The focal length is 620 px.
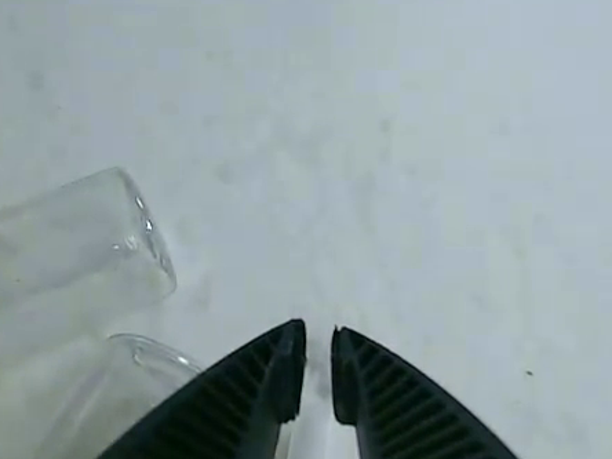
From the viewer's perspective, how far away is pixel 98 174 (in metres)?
0.244

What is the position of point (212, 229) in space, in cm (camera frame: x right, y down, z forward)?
(-3.4, 0.0, 23.2)

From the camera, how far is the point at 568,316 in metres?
0.219

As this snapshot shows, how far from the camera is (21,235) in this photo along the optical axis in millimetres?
224

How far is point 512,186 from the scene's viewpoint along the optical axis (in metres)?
0.254

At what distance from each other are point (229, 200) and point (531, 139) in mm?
136

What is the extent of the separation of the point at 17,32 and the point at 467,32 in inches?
8.31

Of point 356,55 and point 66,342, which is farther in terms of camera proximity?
point 356,55

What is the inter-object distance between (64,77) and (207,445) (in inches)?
8.69

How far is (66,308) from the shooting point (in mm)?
208

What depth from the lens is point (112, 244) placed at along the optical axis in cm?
22.3

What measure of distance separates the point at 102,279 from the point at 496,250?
0.144m

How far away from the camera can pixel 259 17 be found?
12.09 inches

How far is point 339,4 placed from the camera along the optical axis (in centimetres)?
31.7

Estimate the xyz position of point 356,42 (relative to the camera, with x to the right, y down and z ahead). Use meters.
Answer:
(0.024, -0.091, 0.302)

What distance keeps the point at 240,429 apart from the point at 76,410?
11.1 centimetres

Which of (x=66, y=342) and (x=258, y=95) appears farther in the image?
(x=258, y=95)

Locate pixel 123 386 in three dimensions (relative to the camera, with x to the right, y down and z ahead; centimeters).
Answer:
(-5.7, 4.9, 19.7)

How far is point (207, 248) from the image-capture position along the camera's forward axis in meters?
0.226

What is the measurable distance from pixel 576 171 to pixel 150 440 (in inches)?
8.83
